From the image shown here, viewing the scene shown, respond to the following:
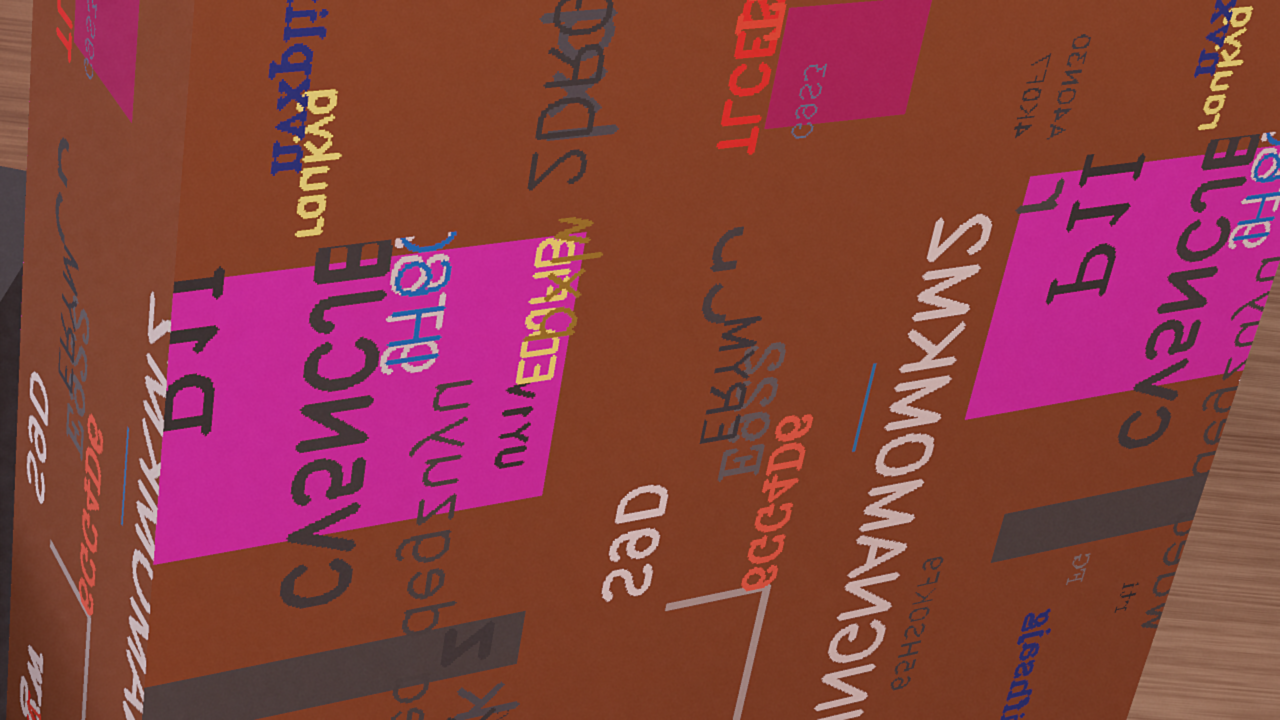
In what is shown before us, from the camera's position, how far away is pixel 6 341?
0.431 metres

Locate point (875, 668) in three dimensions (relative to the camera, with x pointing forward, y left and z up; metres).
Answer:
(0.408, -0.037, -0.049)

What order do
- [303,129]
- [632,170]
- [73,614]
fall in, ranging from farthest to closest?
[73,614]
[632,170]
[303,129]

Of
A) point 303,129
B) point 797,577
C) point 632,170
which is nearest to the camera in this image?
point 303,129

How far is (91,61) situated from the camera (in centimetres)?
32.0

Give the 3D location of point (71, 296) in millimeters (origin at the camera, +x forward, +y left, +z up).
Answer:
(341, 75, 8)

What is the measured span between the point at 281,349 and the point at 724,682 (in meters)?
0.107

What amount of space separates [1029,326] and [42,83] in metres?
0.146

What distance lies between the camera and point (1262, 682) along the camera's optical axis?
1636 millimetres

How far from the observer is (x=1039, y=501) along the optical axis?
15.93 inches

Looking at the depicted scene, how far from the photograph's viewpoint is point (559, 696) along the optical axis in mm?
375

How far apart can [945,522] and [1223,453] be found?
151.6 cm

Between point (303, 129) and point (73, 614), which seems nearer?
point (303, 129)

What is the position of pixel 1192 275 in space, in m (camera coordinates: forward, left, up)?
(0.393, -0.084, 0.013)

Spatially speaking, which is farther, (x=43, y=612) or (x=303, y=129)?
(x=43, y=612)

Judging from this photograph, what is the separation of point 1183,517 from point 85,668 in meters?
0.181

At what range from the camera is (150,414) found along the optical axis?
0.318 m

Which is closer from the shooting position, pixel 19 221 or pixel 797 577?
pixel 797 577

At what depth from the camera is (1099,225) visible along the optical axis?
0.376 metres

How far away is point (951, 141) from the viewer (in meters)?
0.352

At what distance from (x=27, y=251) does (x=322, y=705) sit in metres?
0.075

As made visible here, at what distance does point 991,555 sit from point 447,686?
0.095 m

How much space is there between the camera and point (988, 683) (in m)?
0.424
